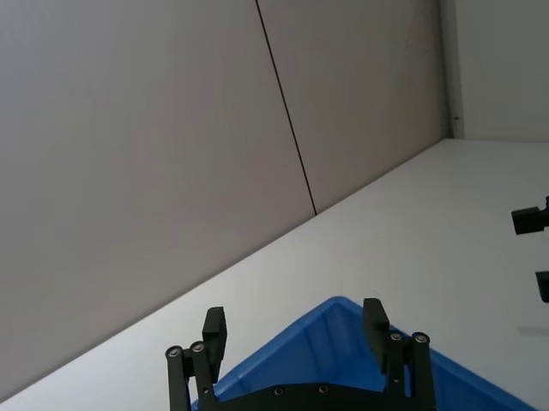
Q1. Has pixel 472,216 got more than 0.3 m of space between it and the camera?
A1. Yes.

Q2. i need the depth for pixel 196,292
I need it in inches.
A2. Somewhere near 21 in.

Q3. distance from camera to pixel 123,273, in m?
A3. Pixel 123,273 sits about 0.48 m away.

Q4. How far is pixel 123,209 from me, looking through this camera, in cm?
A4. The depth is 46 cm.

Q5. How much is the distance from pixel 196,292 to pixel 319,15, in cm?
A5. Just about 50 cm.

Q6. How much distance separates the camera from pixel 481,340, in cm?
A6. Estimated at 32 cm.

